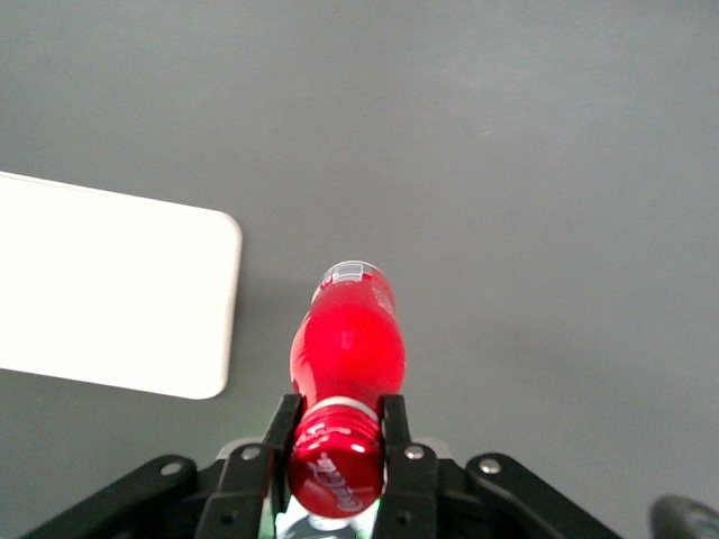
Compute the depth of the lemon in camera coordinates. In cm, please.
The camera can't see the lemon from here.
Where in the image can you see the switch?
I don't see a switch.
Next, the distance between the surface at column 484, row 220 and the bottle @ column 348, row 349. In cm, please.
42.2 cm
